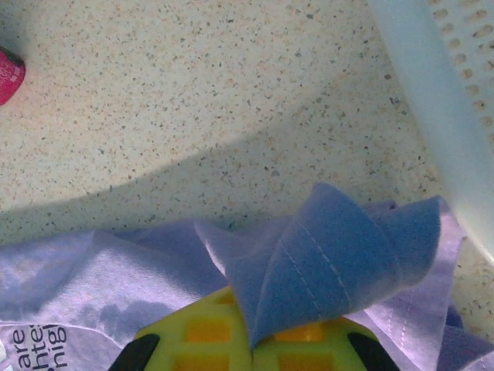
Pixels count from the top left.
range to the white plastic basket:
17.3 cm
